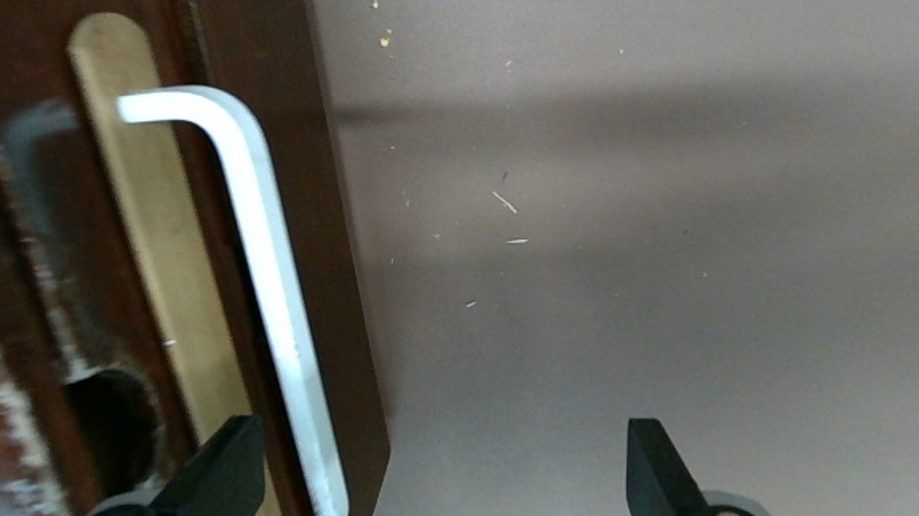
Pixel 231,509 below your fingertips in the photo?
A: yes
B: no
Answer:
A
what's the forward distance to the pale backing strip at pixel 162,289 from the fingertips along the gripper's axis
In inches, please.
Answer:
0.4 inches
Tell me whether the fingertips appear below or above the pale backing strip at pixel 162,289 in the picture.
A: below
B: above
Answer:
A
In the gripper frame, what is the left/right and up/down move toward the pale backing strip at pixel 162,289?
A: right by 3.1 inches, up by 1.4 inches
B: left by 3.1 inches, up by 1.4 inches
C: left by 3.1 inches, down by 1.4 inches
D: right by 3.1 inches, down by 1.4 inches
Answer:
B
